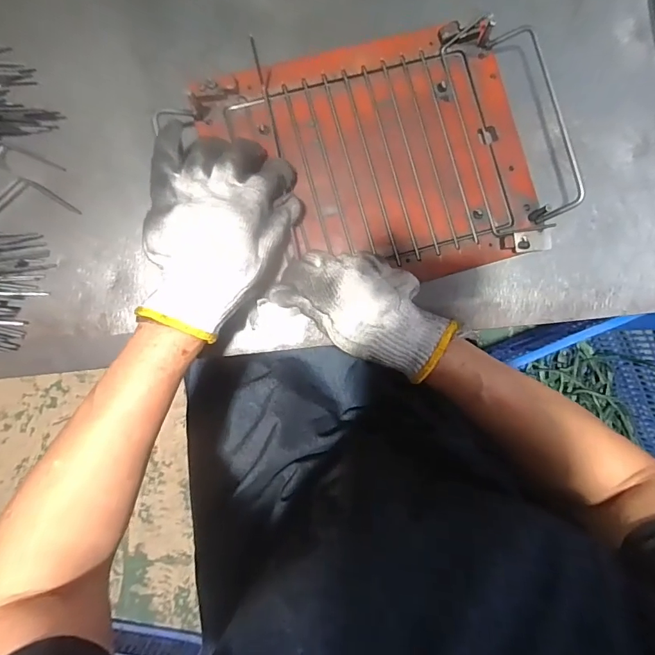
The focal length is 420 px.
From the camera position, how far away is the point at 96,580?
1.019 feet

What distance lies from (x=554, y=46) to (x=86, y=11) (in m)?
0.468

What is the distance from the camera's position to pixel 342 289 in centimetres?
31.5

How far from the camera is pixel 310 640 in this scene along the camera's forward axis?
0.236 meters

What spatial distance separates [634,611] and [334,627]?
0.503ft

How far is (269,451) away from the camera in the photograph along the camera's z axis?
489mm

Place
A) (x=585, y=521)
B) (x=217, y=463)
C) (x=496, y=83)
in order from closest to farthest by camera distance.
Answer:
1. (x=585, y=521)
2. (x=496, y=83)
3. (x=217, y=463)

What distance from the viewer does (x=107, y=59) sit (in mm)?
415

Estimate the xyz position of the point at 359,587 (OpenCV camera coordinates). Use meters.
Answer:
(0.020, 0.149, 0.254)

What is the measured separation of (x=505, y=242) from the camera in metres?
0.388

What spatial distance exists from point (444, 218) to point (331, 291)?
6.31 inches

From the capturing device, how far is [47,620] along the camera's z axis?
25.3 centimetres

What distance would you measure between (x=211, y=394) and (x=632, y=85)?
596 millimetres

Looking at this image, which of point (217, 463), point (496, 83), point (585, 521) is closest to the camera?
point (585, 521)

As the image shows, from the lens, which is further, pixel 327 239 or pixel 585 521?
pixel 327 239

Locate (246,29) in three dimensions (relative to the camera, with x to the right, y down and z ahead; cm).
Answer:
(-8.3, -31.1, 42.9)

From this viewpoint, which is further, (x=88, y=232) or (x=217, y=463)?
(x=217, y=463)

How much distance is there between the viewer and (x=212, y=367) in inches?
22.75

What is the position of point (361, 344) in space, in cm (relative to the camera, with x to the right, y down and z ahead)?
(2.8, 1.2, 33.1)

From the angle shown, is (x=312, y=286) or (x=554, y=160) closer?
(x=312, y=286)

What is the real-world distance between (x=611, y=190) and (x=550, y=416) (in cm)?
25.9

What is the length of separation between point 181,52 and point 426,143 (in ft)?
0.857

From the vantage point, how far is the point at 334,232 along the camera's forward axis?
0.404 metres
